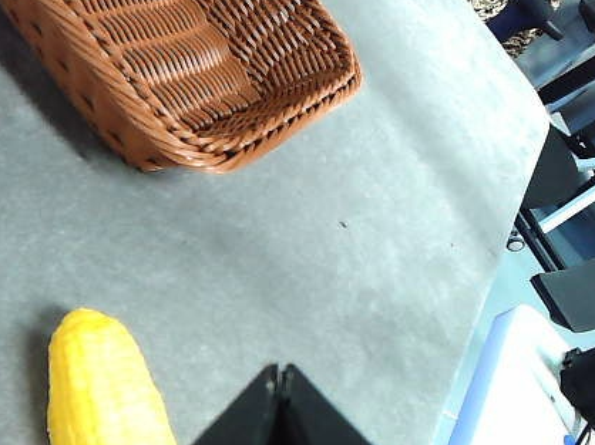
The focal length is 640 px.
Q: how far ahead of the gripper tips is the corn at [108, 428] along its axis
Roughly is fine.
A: 8 cm
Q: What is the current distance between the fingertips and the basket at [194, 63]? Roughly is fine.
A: 29 cm
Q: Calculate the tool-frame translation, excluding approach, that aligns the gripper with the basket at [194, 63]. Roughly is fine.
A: left: 5 cm, up: 4 cm
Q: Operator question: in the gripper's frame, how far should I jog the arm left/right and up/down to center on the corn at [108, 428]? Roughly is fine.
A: left: 6 cm, down: 6 cm
